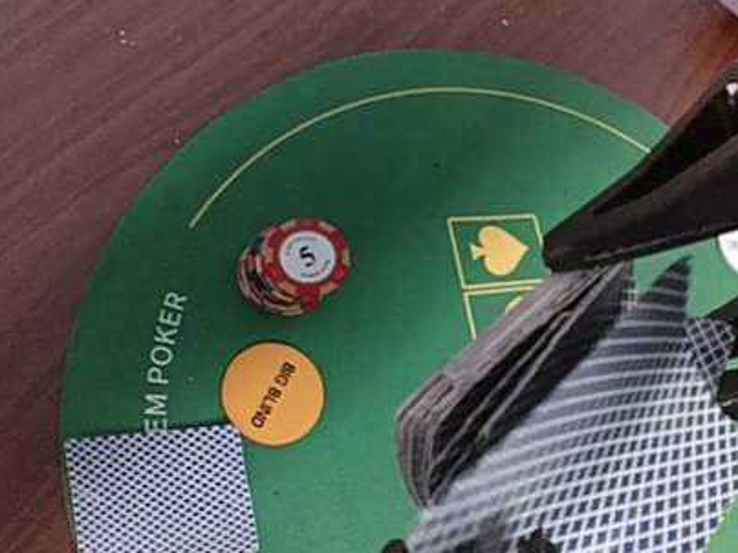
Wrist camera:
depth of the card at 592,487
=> 10.7 cm
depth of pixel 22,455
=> 26.1 cm
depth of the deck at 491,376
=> 11.1 cm
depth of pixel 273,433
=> 28.3 cm
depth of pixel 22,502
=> 25.2 cm
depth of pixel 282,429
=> 28.4 cm
